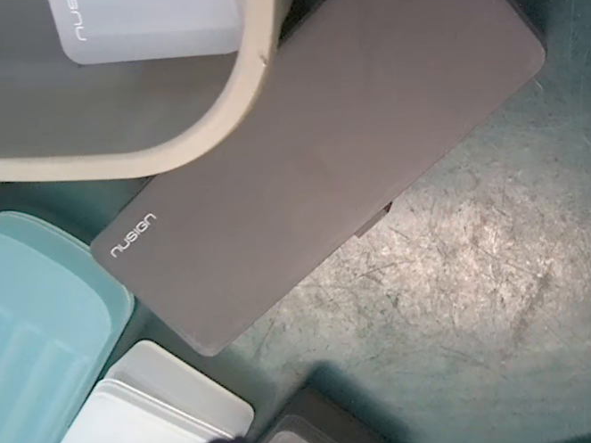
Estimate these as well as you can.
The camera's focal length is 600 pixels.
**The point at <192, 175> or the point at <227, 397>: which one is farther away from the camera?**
the point at <227, 397>

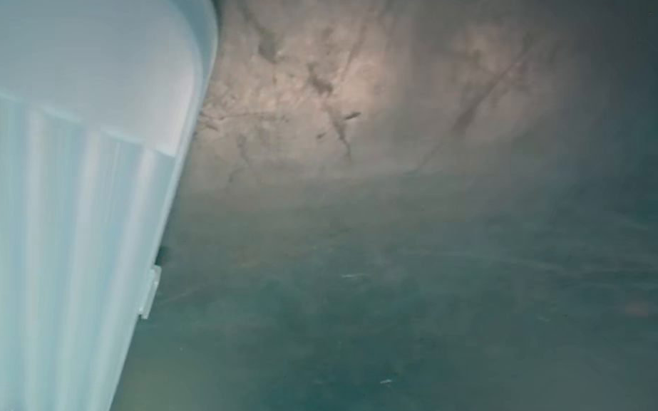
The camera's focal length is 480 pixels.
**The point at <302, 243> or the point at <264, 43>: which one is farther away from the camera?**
the point at <302, 243>

